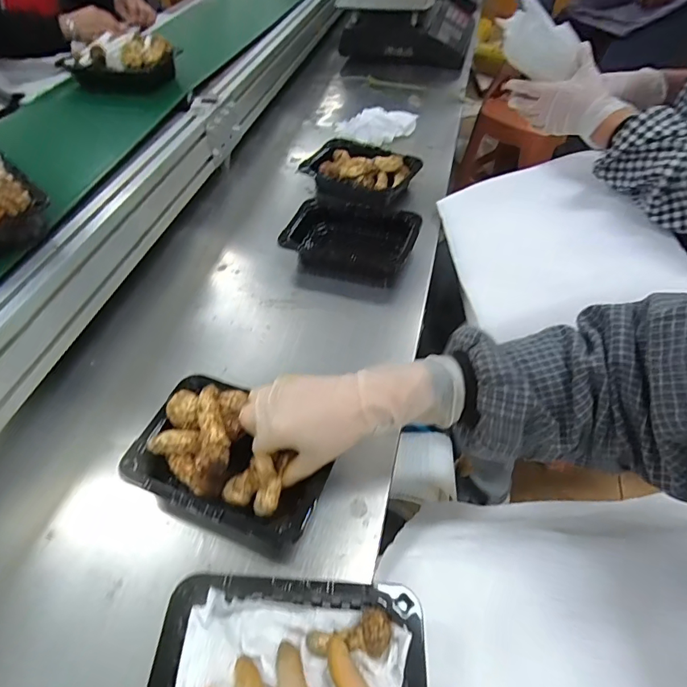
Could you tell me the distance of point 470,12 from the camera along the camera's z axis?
149.1 centimetres

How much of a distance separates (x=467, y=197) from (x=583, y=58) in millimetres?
251

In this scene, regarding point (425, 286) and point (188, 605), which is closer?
point (188, 605)

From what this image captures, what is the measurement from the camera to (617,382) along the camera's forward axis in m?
0.326

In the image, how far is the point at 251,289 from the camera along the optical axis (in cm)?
64.0

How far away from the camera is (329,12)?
3.984ft

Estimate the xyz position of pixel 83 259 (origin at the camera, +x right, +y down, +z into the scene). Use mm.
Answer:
(-347, -113, 596)

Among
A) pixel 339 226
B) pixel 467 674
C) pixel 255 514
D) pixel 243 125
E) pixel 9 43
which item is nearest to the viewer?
pixel 467 674

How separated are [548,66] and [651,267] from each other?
35.8 cm

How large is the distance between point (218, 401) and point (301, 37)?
118.0 cm

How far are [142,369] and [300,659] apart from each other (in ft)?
1.896

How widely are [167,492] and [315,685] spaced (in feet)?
0.638

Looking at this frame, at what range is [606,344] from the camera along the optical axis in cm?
33.9

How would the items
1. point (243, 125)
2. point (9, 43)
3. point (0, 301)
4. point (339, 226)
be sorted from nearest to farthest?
1. point (0, 301)
2. point (339, 226)
3. point (243, 125)
4. point (9, 43)

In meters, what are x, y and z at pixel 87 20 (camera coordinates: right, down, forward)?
(-0.745, -0.943, 1.302)

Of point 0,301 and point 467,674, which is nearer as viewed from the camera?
point 467,674

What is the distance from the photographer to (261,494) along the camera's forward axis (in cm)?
39.7

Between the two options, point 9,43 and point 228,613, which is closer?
point 228,613

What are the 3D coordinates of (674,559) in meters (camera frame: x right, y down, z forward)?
(0.260, 0.170, 0.352)

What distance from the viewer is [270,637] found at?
1.132 ft

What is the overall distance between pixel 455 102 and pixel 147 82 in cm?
69.4

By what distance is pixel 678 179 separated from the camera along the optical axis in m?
0.540

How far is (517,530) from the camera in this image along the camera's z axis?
41.9 cm
